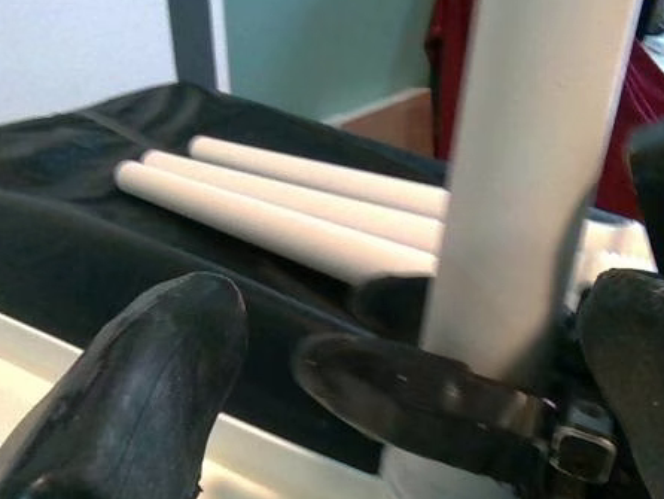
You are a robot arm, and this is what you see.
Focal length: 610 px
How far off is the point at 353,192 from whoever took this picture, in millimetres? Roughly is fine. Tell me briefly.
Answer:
It's 426 mm away.
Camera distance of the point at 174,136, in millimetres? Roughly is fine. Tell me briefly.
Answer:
That's 588 mm.
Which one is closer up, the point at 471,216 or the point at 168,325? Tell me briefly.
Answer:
Looks like the point at 168,325.
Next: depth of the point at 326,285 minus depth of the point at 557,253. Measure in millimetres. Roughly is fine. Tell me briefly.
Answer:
The point at 326,285 sits 221 mm further back.
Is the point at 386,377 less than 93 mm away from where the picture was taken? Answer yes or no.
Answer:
No.
